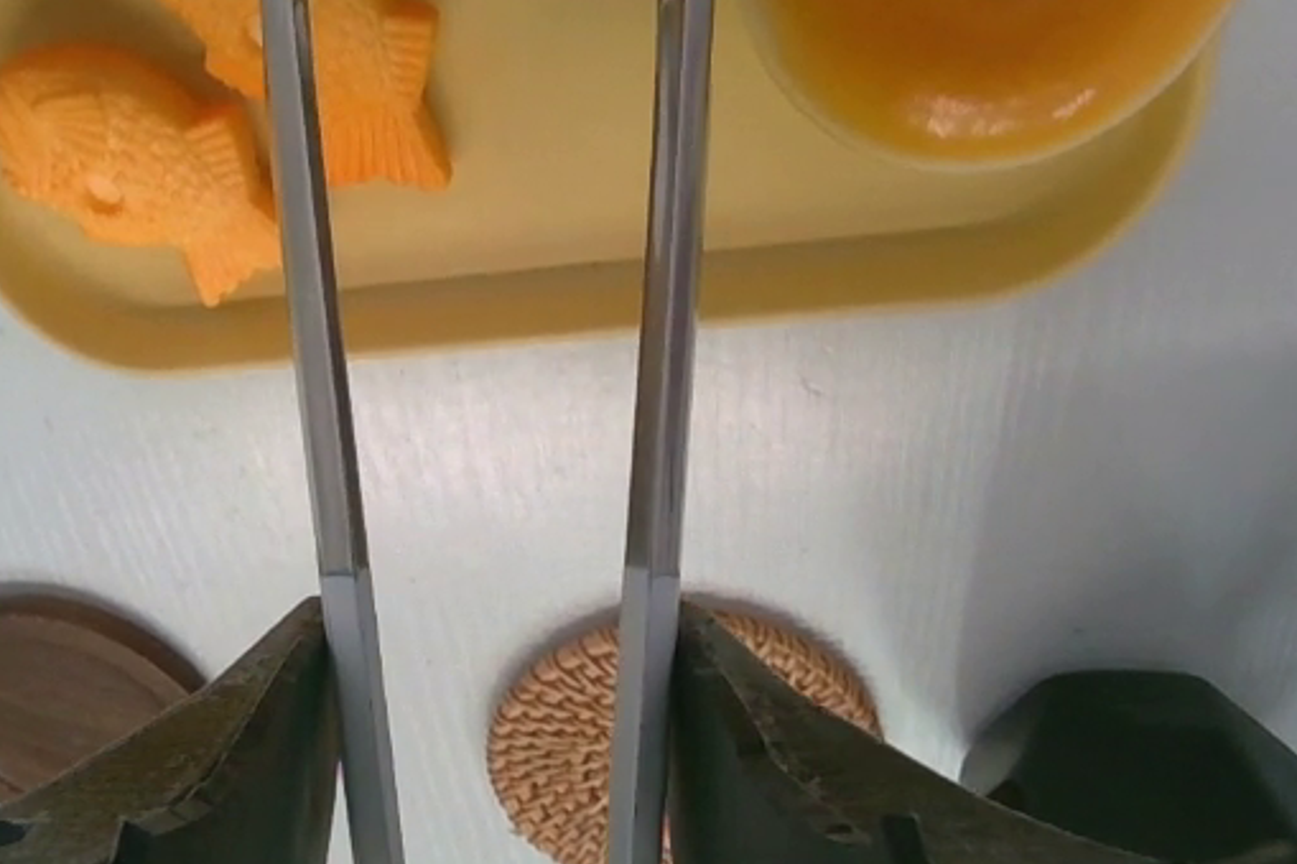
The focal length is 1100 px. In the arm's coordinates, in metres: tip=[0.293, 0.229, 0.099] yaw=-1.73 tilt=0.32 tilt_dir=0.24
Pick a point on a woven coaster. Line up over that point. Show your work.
Woven coaster: pixel (549, 748)
Spot straight below the gripper: (562, 335)
Offset right in the image ≈ 0.000 m
Offset up in the image ≈ -0.110 m
Image right, in the arm's axes = (cos(yaw), sin(yaw)) = (cos(-1.73), sin(-1.73)) = (-0.159, -0.987)
Image up, in the arm's axes = (-sin(yaw), cos(yaw)) = (0.987, -0.159)
Move = offset right · image right + offset up · image up = 0.000 · (-0.159, -0.987) + (-0.110) · (0.987, -0.159) = (-0.109, 0.017) m
Goal = tip + move = (0.293, 0.229) + (-0.109, 0.017) = (0.184, 0.246) m
Distance to move = √((-0.109)² + 0.017²) = 0.110 m
Already lined up (within 0.02 m)? 0.110 ≥ 0.02, so no
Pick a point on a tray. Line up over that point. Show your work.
Tray: pixel (495, 261)
Spot straight below the gripper: (562, 335)
Offset right in the image ≈ -0.014 m
Offset up in the image ≈ 0.016 m
Image right, in the arm's axes = (cos(yaw), sin(yaw)) = (cos(-1.73), sin(-1.73)) = (-0.159, -0.987)
Image up, in the arm's axes = (-sin(yaw), cos(yaw)) = (0.987, -0.159)
Move = offset right · image right + offset up · image up = -0.014 · (-0.159, -0.987) + 0.016 · (0.987, -0.159) = (0.018, 0.011) m
Goal = tip + move = (0.293, 0.229) + (0.018, 0.011) = (0.311, 0.240) m
Distance to move = √(0.018² + 0.011²) = 0.021 m
Already lined up (within 0.02 m)? 0.021 ≥ 0.02, so no
